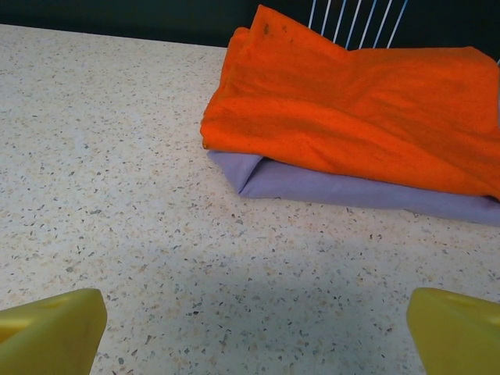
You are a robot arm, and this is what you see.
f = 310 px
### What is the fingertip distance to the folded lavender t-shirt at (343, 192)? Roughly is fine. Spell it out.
six inches

